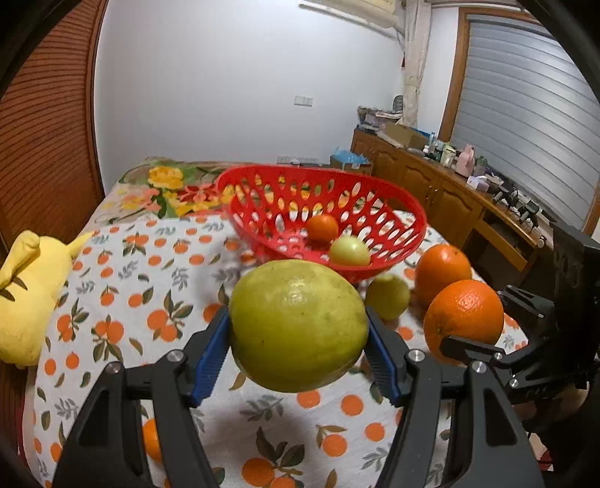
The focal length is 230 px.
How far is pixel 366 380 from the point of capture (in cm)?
18.7

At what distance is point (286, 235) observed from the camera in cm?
35.0

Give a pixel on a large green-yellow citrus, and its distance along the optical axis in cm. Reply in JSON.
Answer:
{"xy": [298, 325], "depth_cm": 7.7}

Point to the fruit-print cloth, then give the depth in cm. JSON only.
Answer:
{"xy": [124, 293], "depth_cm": 21.6}

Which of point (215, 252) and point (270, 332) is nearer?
point (270, 332)

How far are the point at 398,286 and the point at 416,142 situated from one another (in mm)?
1780

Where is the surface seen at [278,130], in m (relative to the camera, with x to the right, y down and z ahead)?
(-0.179, -1.111, 1.942)

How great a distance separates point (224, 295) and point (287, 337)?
190 mm

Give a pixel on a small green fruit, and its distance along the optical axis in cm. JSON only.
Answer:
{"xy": [350, 252], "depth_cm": 26.2}

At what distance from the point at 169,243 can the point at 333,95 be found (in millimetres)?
2188

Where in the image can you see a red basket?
[409,210]

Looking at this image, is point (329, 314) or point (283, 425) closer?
point (329, 314)

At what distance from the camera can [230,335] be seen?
92mm

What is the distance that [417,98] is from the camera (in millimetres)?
1610

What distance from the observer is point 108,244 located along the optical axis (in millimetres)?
272

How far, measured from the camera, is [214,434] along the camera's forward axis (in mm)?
129

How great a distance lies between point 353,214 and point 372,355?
0.280 metres

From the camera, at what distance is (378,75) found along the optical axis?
176.1 centimetres

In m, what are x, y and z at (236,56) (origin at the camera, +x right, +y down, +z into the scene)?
(-0.515, -1.613, 1.368)

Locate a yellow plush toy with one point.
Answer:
(26, 297)

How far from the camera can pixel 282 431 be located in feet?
0.467

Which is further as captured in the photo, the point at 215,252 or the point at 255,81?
the point at 255,81
